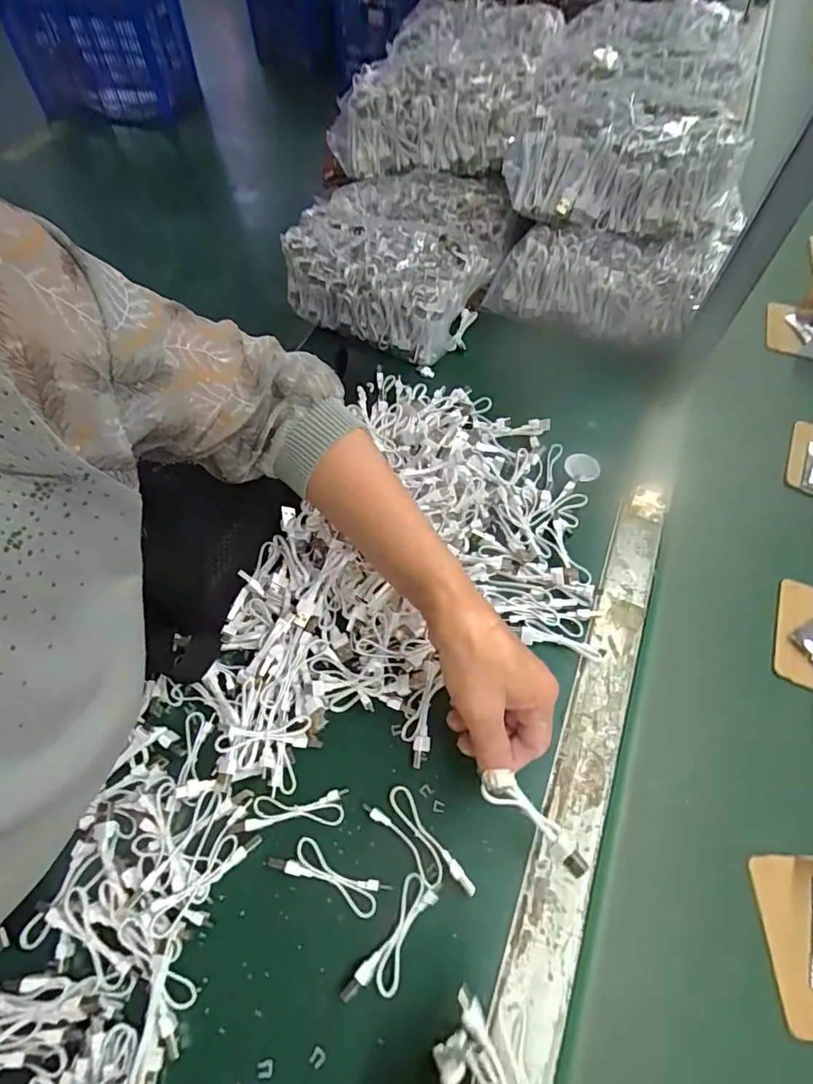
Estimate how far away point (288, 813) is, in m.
0.352
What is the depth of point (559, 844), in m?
0.302
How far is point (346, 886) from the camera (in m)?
0.333
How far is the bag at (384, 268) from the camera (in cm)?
61.2
